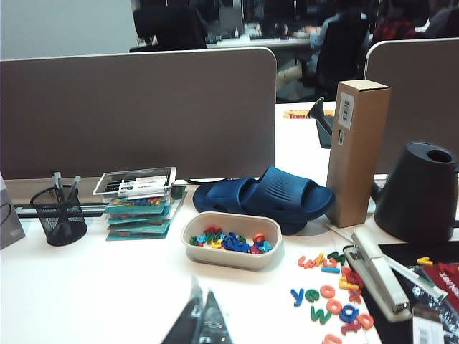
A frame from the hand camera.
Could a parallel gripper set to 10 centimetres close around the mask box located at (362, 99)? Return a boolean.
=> True
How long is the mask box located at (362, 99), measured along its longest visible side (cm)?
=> 29.8
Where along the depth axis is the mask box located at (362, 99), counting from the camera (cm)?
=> 55.8
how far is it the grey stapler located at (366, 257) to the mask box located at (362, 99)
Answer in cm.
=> 26.7
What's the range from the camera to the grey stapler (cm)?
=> 55.2
